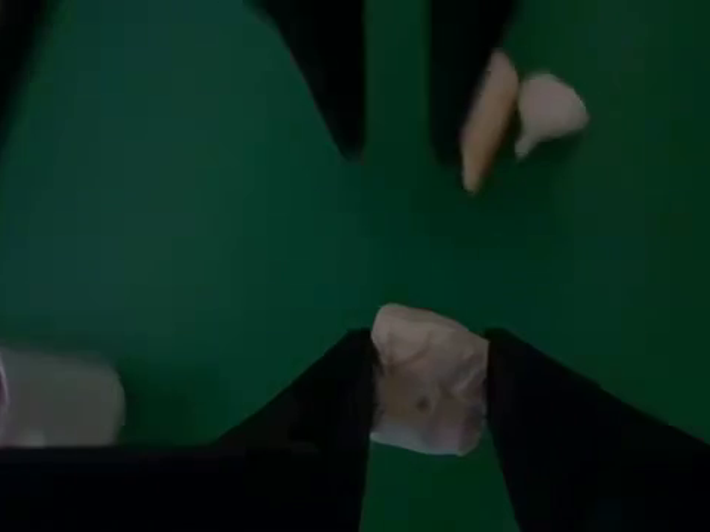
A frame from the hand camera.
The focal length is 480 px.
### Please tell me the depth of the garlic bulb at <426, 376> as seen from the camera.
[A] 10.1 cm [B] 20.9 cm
[A]

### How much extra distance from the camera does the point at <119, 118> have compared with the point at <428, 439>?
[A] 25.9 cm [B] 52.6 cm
[A]

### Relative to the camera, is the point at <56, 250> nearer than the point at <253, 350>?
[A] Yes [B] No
[B]

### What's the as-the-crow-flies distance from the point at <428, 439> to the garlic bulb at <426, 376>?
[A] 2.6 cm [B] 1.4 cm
[B]

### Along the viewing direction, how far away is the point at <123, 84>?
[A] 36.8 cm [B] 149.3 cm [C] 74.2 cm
[A]

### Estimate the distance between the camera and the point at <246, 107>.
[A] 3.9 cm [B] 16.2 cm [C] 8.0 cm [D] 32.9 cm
[D]

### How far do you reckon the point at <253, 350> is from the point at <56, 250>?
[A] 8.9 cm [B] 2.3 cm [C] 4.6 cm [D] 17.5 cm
[D]

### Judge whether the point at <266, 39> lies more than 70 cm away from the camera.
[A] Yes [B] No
[B]

